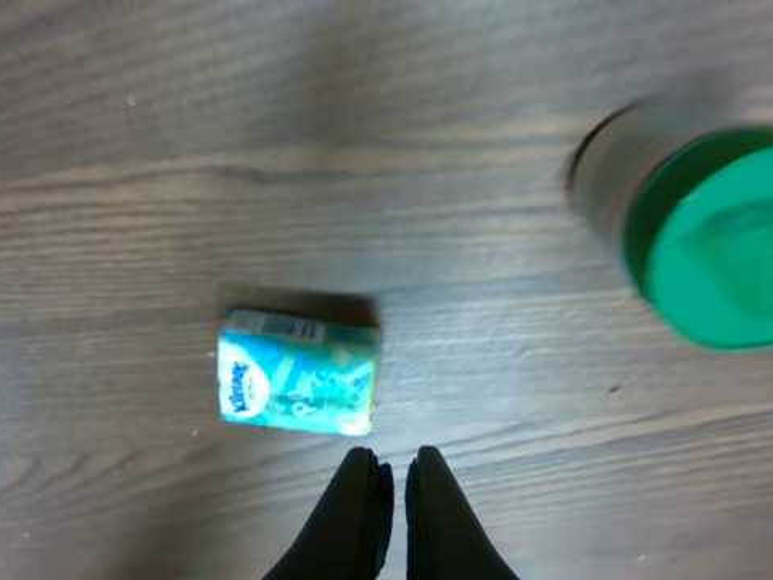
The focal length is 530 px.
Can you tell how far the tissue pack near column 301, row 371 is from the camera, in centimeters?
24.4cm

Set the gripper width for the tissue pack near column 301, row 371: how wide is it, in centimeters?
7.5cm

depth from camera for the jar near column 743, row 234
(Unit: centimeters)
14.9cm

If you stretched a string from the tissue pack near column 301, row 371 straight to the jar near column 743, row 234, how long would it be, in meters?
0.178m

